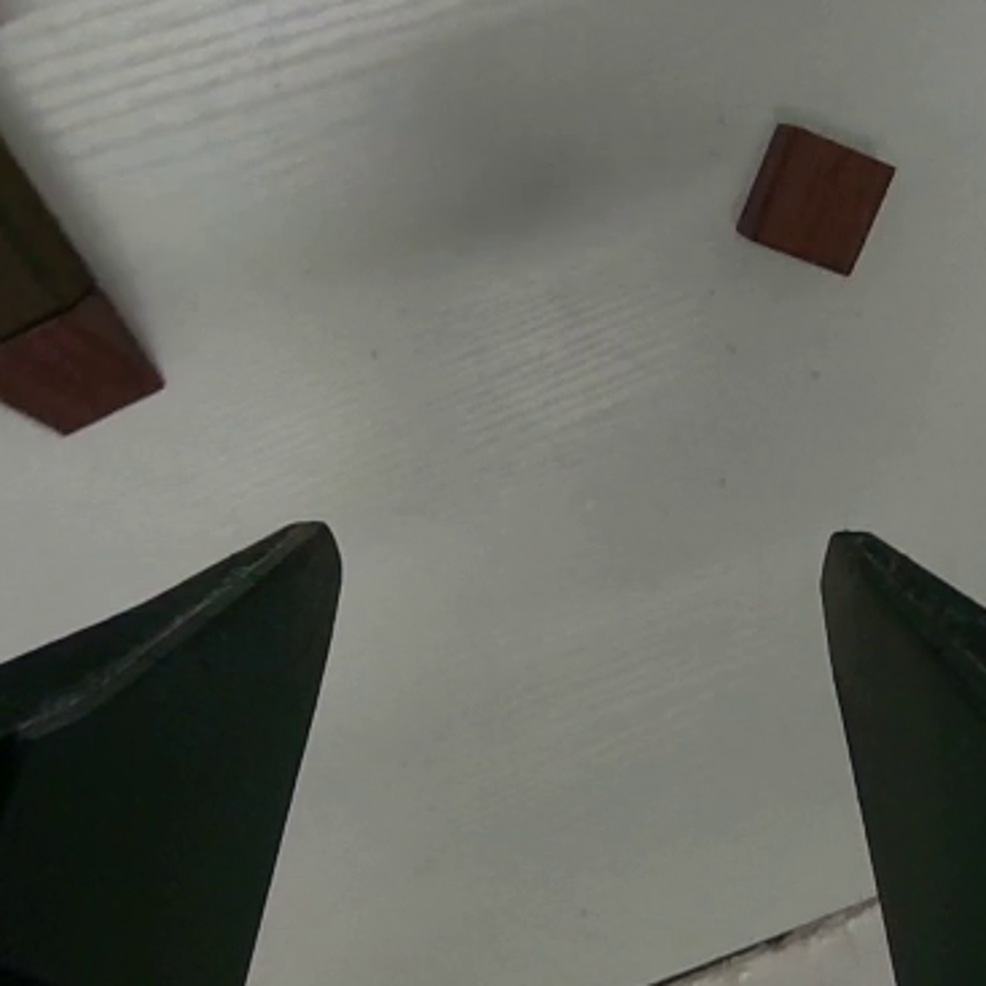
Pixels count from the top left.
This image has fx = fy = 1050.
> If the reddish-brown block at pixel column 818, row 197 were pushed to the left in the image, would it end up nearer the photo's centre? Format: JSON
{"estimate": "yes"}
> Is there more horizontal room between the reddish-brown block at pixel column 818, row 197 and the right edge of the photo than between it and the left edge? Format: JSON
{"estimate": "no"}
